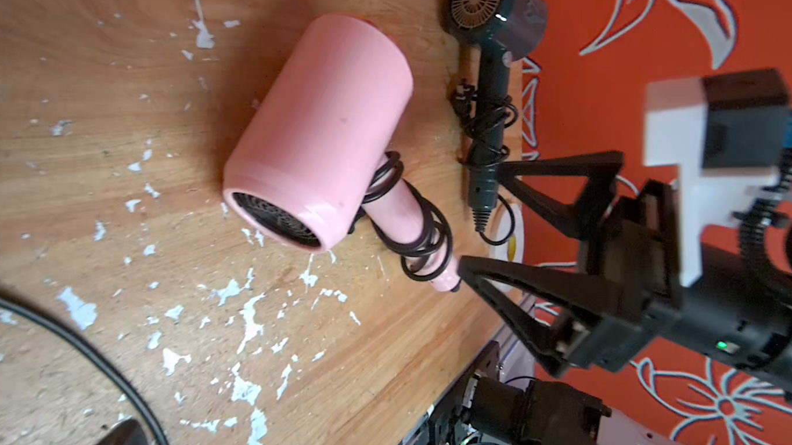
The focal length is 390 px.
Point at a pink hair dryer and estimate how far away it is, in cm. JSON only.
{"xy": [311, 171], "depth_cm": 19.3}
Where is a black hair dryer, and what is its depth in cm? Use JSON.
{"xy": [493, 8], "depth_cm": 35.5}
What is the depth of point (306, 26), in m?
0.239
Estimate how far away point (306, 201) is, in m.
0.191
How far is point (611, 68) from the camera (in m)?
0.552
